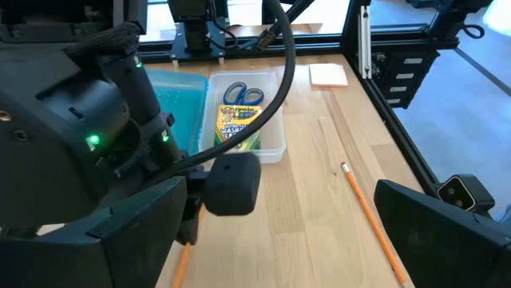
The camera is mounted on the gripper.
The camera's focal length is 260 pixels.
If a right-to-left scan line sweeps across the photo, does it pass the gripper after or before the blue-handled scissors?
Before.
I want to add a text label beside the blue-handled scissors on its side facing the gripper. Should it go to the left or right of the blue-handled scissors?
Right.
